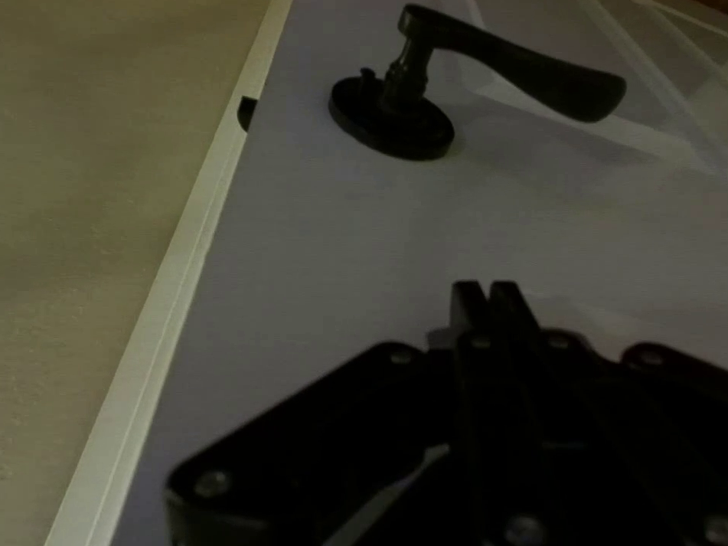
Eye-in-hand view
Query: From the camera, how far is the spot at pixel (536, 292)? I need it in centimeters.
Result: 21.7 cm.
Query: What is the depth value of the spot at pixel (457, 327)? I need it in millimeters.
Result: 149 mm.
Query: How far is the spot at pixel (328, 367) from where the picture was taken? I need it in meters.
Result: 0.172 m.
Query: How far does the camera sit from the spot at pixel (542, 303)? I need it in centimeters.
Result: 21.3 cm.
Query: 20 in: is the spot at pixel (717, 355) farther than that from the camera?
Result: Nope.
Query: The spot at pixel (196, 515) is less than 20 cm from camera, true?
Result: Yep.
